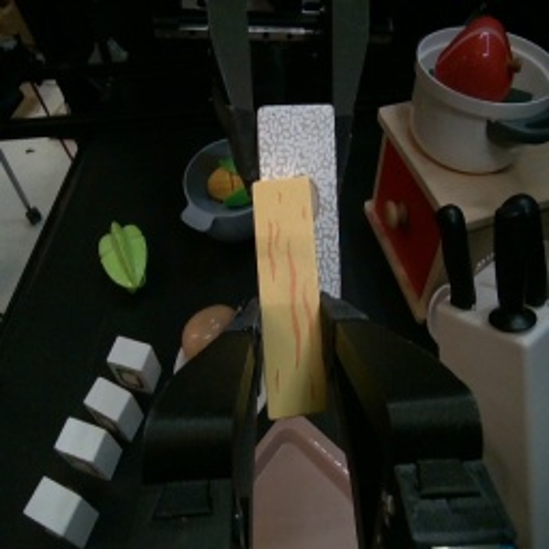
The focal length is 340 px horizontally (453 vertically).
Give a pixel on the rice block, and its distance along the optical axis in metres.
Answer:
(301, 155), 0.139 metres

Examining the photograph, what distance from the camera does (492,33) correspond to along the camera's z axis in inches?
11.40

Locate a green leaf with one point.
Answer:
(123,258)

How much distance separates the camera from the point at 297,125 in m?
0.140

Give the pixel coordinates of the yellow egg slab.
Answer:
(288,290)

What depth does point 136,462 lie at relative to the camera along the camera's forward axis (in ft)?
1.039
